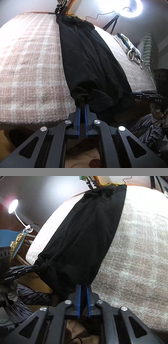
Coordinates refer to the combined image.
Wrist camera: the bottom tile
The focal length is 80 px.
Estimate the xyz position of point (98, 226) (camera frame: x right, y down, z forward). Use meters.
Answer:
(0.034, -0.078, 0.173)

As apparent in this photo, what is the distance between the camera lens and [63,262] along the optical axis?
0.171 m

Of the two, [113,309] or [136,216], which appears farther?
[136,216]

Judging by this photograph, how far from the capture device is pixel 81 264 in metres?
0.152

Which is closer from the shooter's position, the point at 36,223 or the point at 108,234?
the point at 108,234

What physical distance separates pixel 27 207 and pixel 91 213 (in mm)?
1327

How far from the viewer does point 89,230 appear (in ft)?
0.572

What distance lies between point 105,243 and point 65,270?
9.7 centimetres

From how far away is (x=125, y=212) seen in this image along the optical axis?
15.5cm

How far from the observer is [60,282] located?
0.157 metres

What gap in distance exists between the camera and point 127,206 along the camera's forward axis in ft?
0.527

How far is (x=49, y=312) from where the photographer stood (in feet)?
0.189

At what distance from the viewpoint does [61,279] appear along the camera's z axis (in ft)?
0.516

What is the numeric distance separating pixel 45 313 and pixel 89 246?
13.5 cm

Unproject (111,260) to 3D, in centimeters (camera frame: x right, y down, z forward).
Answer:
(4.5, 0.0, 12.9)

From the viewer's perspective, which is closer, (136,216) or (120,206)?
(136,216)

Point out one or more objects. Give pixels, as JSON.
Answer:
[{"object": "clamp lamp", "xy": [13, 206]}]

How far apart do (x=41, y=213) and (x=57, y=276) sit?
122.2 centimetres
